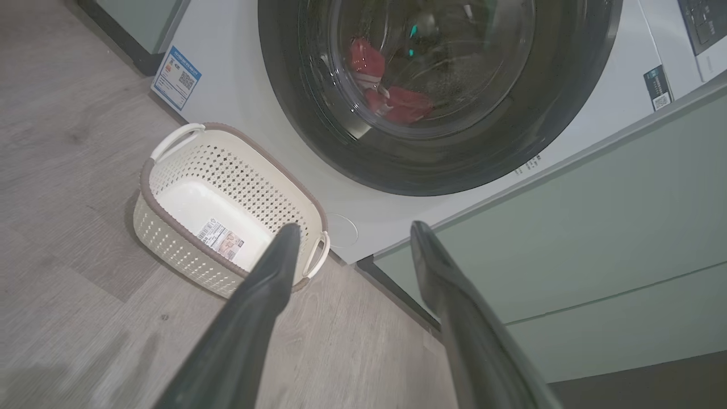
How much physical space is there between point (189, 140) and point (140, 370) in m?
0.369

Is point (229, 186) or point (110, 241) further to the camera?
point (229, 186)

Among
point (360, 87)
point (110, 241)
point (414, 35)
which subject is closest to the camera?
point (110, 241)

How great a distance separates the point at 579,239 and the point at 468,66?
45.2cm

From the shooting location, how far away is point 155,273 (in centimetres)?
46.4

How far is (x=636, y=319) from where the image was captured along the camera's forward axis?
2.417 feet

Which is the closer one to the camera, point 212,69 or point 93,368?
point 93,368

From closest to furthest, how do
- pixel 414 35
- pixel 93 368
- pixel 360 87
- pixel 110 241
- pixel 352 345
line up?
pixel 93 368
pixel 110 241
pixel 414 35
pixel 360 87
pixel 352 345

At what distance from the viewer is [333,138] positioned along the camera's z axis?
52.4 cm

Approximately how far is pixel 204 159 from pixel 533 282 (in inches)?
32.72

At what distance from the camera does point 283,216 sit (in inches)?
25.39

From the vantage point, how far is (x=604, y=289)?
69.1 cm

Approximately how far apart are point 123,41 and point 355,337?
34.02 inches

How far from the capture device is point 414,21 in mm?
481

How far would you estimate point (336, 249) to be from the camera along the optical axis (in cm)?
76.2

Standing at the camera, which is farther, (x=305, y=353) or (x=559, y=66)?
(x=305, y=353)

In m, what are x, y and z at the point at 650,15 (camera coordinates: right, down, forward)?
(0.394, -0.276, 0.352)

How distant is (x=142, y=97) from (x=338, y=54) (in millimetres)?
449

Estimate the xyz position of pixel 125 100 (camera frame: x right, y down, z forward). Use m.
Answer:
(-0.499, -0.240, 0.560)

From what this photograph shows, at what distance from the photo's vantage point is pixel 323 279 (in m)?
0.744

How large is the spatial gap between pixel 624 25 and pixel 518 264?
50.8 cm

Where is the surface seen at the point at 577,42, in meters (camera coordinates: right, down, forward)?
(0.292, -0.236, 0.365)

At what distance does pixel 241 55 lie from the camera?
0.499 m
